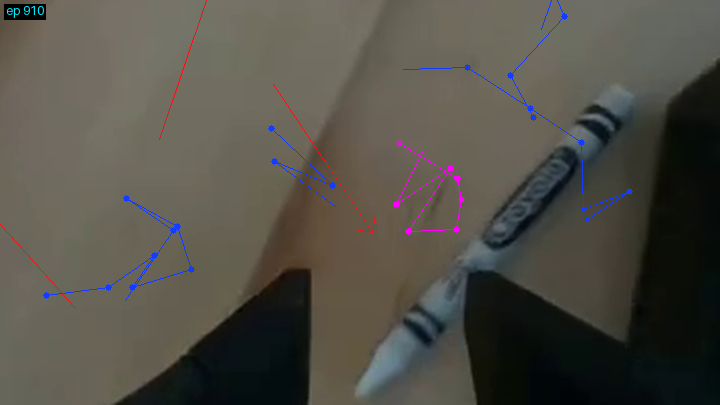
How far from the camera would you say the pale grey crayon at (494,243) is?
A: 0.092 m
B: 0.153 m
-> B: 0.153 m
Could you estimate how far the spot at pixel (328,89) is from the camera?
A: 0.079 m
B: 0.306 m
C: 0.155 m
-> C: 0.155 m
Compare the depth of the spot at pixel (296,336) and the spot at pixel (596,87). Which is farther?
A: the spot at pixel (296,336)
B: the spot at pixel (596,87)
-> B: the spot at pixel (596,87)
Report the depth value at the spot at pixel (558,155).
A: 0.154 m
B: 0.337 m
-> A: 0.154 m
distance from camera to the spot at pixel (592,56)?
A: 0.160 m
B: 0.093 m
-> A: 0.160 m
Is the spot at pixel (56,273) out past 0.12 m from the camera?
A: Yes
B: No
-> A: Yes
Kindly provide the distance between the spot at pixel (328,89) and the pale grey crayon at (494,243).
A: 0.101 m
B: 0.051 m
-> B: 0.051 m
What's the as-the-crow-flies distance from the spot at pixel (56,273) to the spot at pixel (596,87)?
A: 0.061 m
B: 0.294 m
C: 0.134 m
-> C: 0.134 m
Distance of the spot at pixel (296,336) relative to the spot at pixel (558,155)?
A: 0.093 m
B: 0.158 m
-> A: 0.093 m
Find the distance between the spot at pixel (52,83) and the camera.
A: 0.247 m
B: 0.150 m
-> B: 0.150 m
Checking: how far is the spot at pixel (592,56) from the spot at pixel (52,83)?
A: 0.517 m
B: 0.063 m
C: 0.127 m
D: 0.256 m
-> C: 0.127 m
